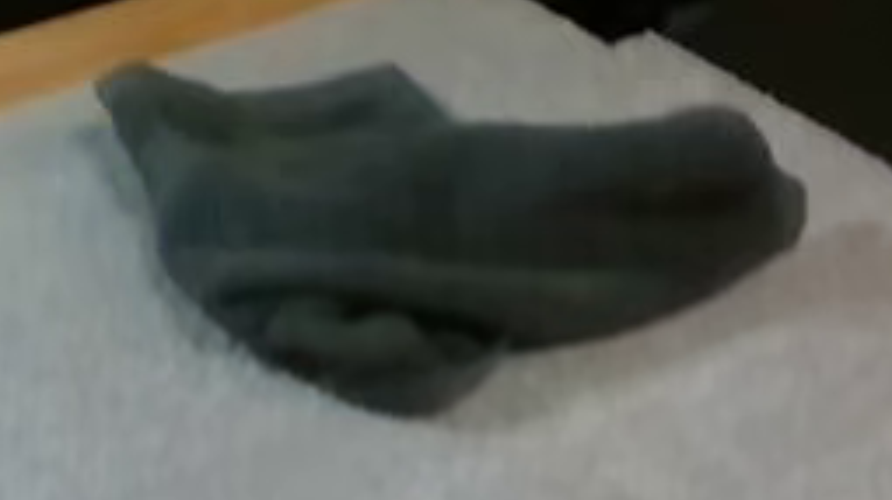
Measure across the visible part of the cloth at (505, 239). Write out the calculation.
Real size ≈ 20.7 cm
Opposite edges: (159, 239), (795, 239)
Apparent size = 795 - 159 = 636 px
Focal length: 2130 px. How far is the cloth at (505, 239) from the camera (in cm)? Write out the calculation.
Distance from the camera = focal length × real size / apparent size = 2130 × 20.7 / 636 = 69.3 cm
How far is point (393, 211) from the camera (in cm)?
66.1
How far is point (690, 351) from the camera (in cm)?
65.1
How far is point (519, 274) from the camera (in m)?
0.648
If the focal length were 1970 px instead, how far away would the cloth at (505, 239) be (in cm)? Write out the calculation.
Distance from the camera = focal length × real size / apparent size = 1970 × 20.7 / 636 = 64.1 cm
